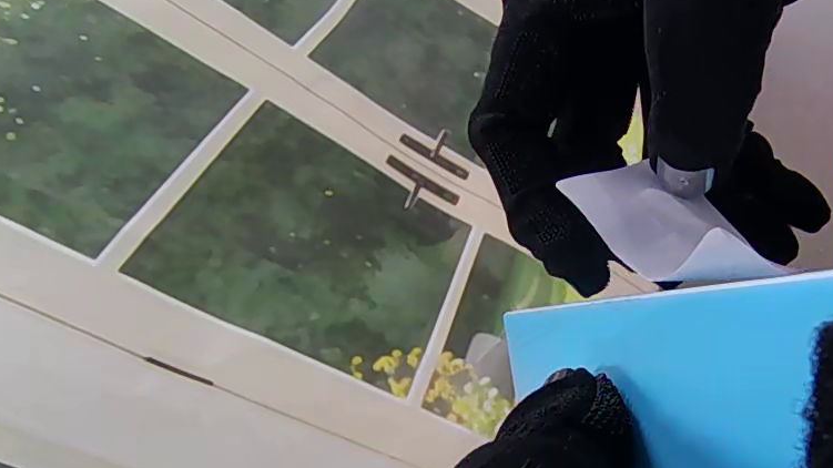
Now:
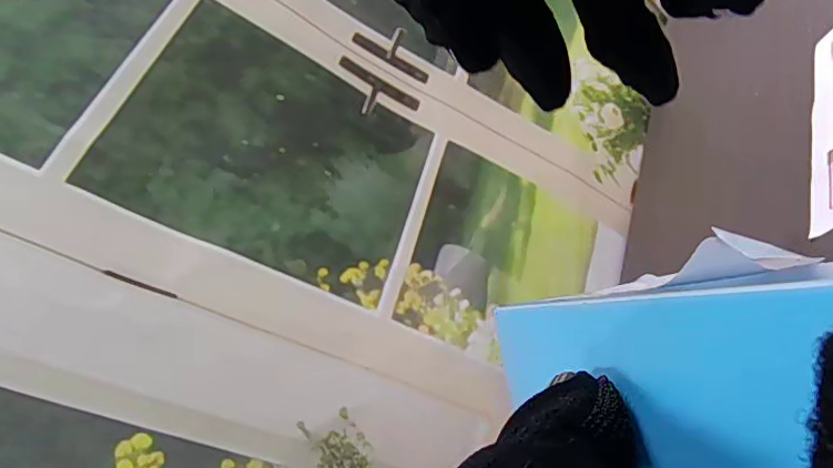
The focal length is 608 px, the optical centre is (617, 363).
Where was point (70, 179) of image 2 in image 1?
[123, 268]
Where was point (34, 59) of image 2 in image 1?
[103, 157]
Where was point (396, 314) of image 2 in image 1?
[426, 402]
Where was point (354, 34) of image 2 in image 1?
[401, 135]
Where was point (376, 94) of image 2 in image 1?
[419, 190]
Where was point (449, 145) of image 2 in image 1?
[486, 238]
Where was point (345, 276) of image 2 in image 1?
[378, 364]
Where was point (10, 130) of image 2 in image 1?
[72, 222]
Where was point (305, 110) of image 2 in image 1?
[350, 205]
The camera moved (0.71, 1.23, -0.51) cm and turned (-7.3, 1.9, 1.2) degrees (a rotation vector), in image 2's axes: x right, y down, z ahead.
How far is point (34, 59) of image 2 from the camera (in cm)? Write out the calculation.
In image 1: (103, 157)
Lens distortion: too large to triangulate
Depth ≈ 38.5 cm
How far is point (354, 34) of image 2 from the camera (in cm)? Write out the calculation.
In image 1: (401, 135)
Lens distortion: small
With the camera's turn undone = (401, 135) rotated by (7.3, -1.9, -1.2) degrees = (358, 43)
Disparity in y = 43 - 34 = 9 px, too small to triangulate
Depth ≈ 53.3 cm
